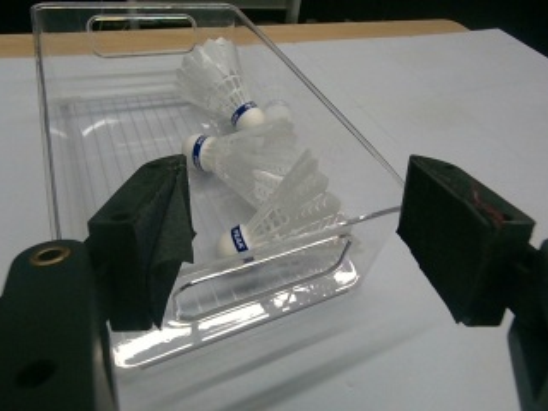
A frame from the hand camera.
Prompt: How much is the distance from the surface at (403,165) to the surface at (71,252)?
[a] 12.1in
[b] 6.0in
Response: a

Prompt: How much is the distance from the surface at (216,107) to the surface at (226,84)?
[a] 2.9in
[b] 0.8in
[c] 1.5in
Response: b

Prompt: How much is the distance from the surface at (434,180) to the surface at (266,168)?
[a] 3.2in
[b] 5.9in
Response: b

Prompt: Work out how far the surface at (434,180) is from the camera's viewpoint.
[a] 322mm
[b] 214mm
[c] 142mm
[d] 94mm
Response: d

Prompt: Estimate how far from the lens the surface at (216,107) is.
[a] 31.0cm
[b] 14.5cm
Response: a

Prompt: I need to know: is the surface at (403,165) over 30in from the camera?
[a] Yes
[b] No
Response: b

